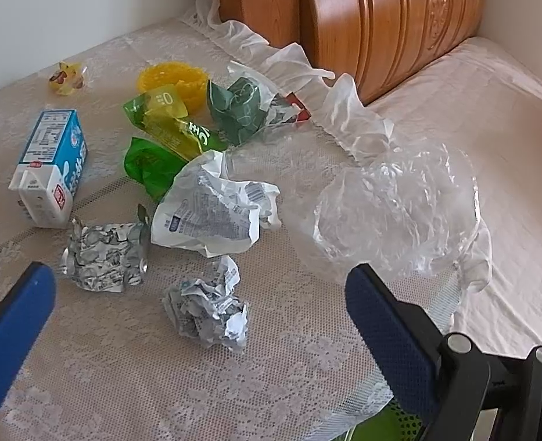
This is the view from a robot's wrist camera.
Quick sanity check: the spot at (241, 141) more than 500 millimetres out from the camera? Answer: Nope
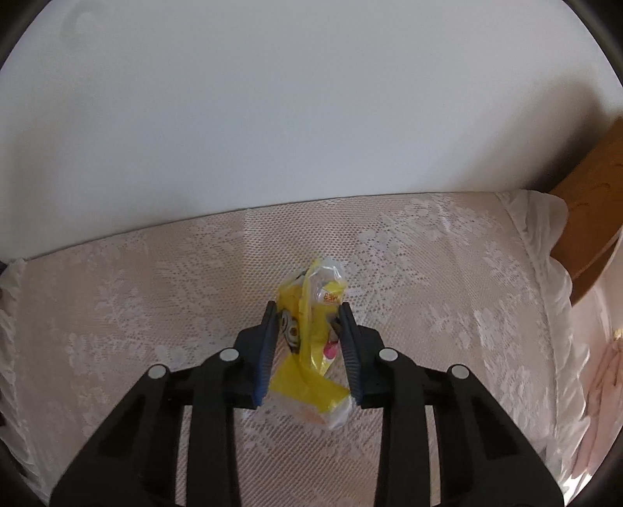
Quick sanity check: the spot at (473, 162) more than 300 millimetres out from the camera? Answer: Nope
